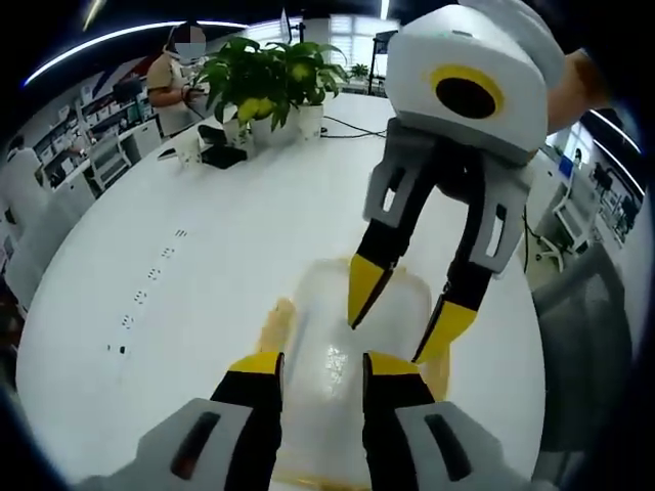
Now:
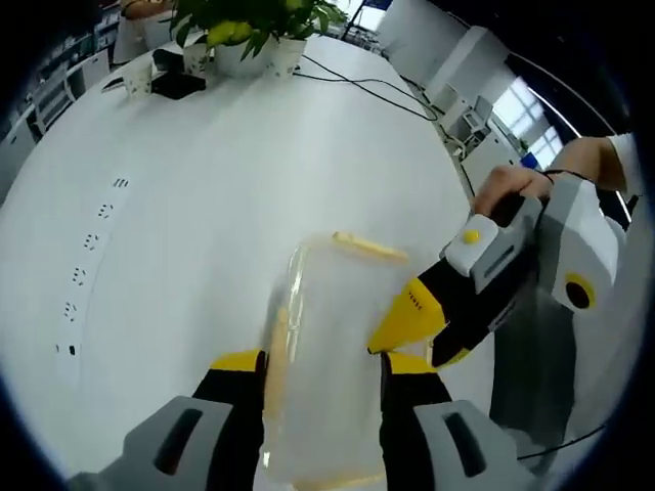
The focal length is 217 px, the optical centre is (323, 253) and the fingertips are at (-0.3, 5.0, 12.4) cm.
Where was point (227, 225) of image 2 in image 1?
[263, 261]
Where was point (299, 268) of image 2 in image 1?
[306, 285]
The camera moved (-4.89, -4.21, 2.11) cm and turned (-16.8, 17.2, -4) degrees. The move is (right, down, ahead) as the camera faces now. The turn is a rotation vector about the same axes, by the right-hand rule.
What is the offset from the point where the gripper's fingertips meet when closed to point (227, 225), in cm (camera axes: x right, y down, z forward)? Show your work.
Match in image 1: (263, 261)
Lens distortion: too large to triangulate
Depth ≈ 20.0 cm
Right of the camera ≈ -9.5 cm
Down from the camera ≈ -2.8 cm
From the fingertips = (right, down, depth) − fingertips = (-9.5, -2.8, 20.0) − (-0.3, 5.0, 12.4) = (-9.2, -7.8, 7.6) cm
Between the fingers? no
